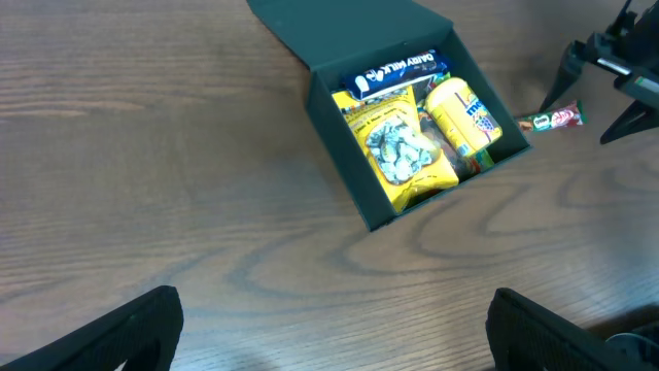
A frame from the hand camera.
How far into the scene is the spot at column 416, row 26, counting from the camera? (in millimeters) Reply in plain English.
In this image, the depth of the spot at column 416, row 26 is roughly 436 mm.
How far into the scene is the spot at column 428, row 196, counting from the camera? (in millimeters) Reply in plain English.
In this image, the depth of the spot at column 428, row 196 is roughly 391 mm.
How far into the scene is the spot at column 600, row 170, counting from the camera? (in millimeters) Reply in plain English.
In this image, the depth of the spot at column 600, row 170 is roughly 492 mm.
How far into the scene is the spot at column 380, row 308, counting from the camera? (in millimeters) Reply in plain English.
In this image, the depth of the spot at column 380, row 308 is roughly 376 mm.
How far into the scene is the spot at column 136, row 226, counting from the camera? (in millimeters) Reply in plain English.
In this image, the depth of the spot at column 136, row 226 is roughly 354 mm.
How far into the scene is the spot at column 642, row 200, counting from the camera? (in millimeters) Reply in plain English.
In this image, the depth of the spot at column 642, row 200 is roughly 489 mm.
